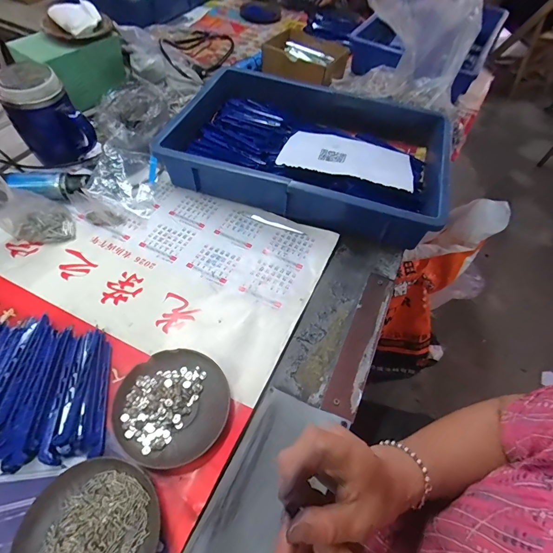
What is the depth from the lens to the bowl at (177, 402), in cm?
35.5
